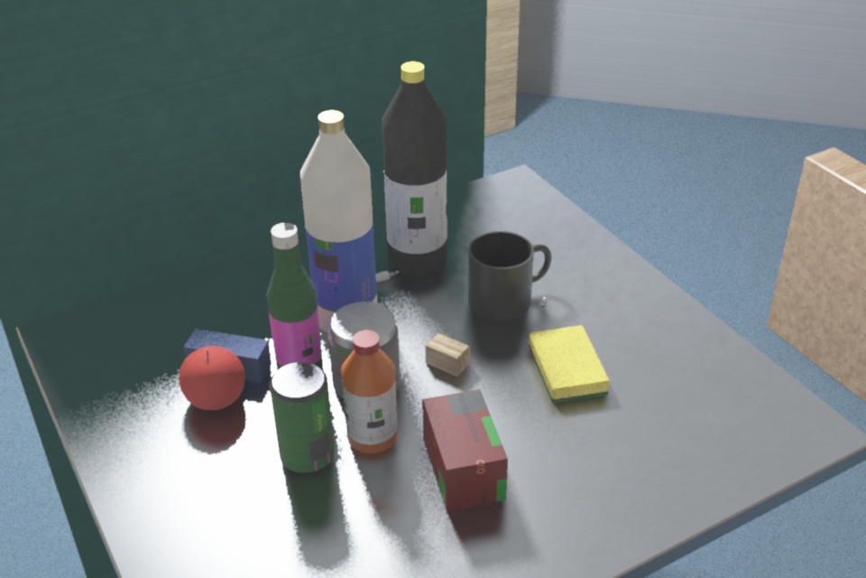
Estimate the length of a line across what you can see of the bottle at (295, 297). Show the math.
Real size ≈ 5.8 cm
Endpoints: (267, 300), (315, 295)
Size in the image = √((315 − 267)² + (300 − 295)²) = 48 px
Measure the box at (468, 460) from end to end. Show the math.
Real size ≈ 13.2 cm
Endpoints: (448, 394), (482, 503)
Size in the image = √((482 − 448)² + (503 − 394)²) = 114 px
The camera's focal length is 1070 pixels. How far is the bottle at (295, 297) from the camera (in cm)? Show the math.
Depth = focal length × real size ÷ size in the image = 1070 × 5.8 ÷ 48 = 129.3 cm
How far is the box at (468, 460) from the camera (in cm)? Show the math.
Depth = focal length × real size ÷ size in the image = 1070 × 13.2 ÷ 114 = 123.9 cm
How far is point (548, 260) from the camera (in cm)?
150.1
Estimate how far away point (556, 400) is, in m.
1.340
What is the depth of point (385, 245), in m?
1.623
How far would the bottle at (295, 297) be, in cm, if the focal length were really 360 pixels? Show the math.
Depth = focal length × real size ÷ size in the image = 360 × 5.8 ÷ 48 = 43.5 cm
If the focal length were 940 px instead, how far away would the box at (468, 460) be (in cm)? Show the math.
Depth = focal length × real size ÷ size in the image = 940 × 13.2 ÷ 114 = 108.8 cm
